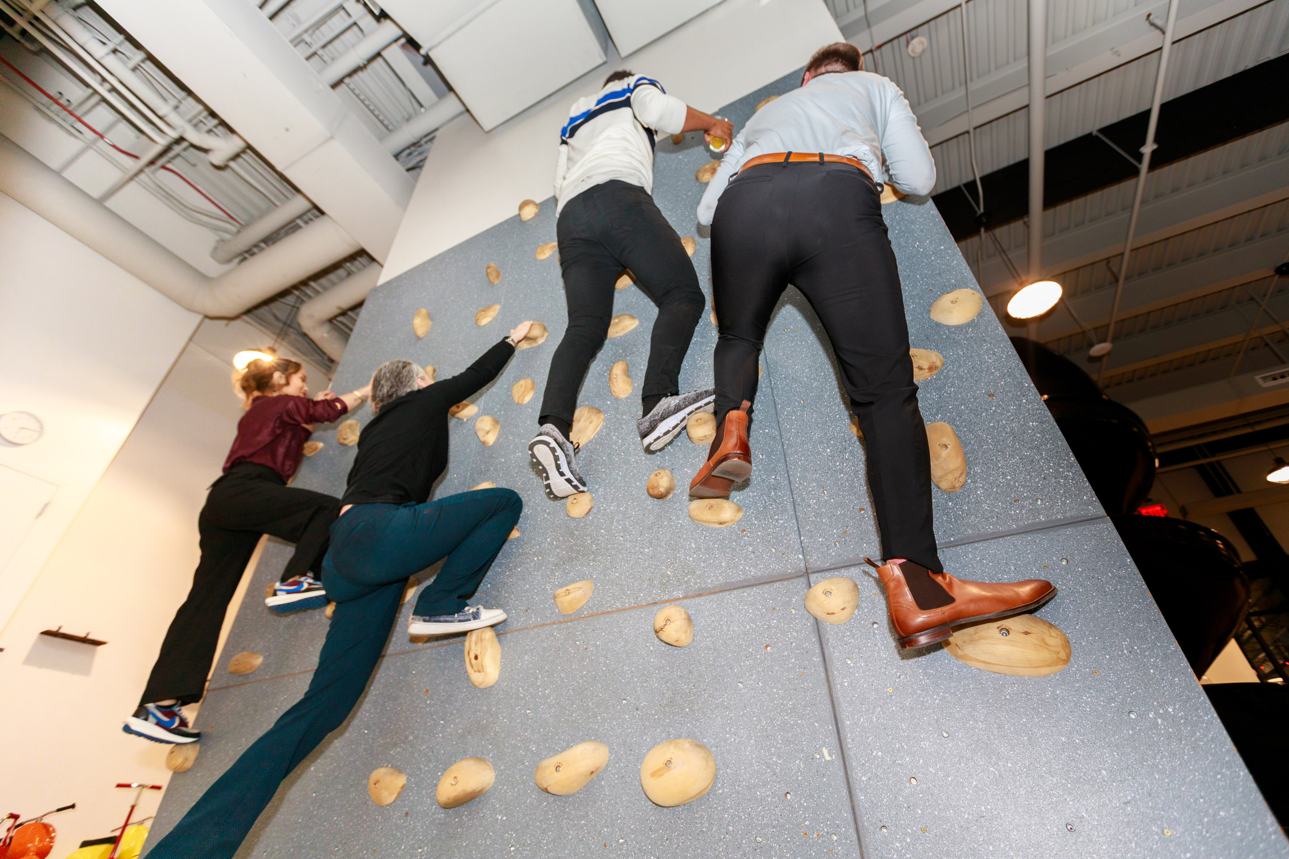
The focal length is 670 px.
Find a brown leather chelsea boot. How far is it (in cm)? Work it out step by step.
Location: (960, 607)
Endpoints: (887, 601), (1055, 595)
Size in the image = sqrt((1055 - 887)**2 + (601 - 595)**2) = 168 px
Physical size ~ 28.8 cm
Depth = focal length * physical size / size in the image = 670 * 28.8 / 168 = 114.9 cm
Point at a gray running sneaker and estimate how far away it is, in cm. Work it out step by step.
Location: (672, 418)
Endpoints: (641, 440), (713, 389)
Size in the image = sqrt((713 - 641)**2 + (440 - 389)**2) = 88 px
Physical size ~ 21.7 cm
Depth = focal length * physical size / size in the image = 670 * 21.7 / 88 = 165.2 cm
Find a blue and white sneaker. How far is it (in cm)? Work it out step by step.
Location: (455, 621)
Endpoints: (407, 627), (504, 614)
Size in the image = sqrt((504 - 407)**2 + (627 - 614)**2) = 98 px
Physical size ~ 24.0 cm
Depth = focal length * physical size / size in the image = 670 * 24.0 / 98 = 164.1 cm
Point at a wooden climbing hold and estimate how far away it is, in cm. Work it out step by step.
Location: (1012, 647)
Endpoints: (945, 643), (1069, 649)
Size in the image = sqrt((1069 - 945)**2 + (649 - 643)**2) = 124 px
Physical size ~ 22.1 cm
Depth = focal length * physical size / size in the image = 670 * 22.1 / 124 = 119.4 cm
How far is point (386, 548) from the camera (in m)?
1.604
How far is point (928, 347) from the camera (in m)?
1.598
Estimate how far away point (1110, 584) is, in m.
1.218
